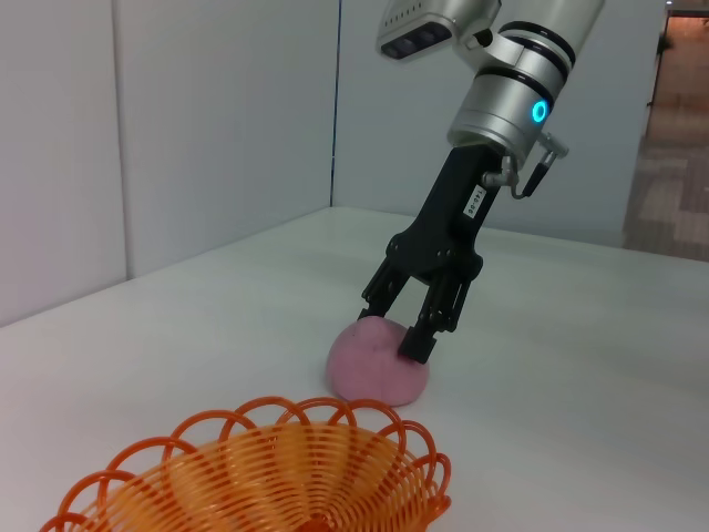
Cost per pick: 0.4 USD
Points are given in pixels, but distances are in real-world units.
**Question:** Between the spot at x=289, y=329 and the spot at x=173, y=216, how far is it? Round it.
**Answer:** 0.20 meters

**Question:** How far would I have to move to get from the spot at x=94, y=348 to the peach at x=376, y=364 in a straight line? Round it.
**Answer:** 0.21 meters

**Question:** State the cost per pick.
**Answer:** 0.4 USD

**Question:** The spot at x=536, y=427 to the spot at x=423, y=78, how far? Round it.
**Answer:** 0.55 meters

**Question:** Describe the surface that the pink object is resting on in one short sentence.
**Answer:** It rests on a smooth, plain white surface.

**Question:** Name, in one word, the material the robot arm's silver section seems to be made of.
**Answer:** Metal

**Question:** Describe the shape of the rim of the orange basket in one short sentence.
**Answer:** The rim is curved and edged with a row of looping scallops.

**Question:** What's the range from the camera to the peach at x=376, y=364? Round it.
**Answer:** 0.40 meters

